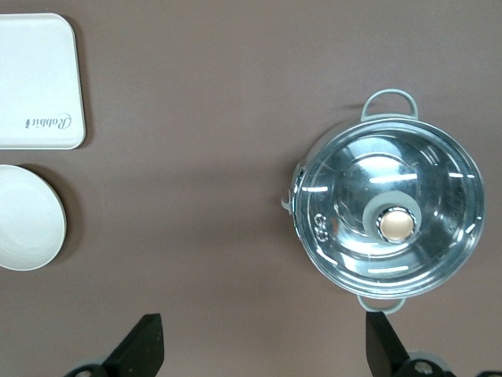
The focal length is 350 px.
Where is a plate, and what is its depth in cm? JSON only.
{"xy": [32, 215], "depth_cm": 63.8}
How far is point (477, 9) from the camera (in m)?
0.50
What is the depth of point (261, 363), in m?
0.66
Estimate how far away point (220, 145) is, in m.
0.58
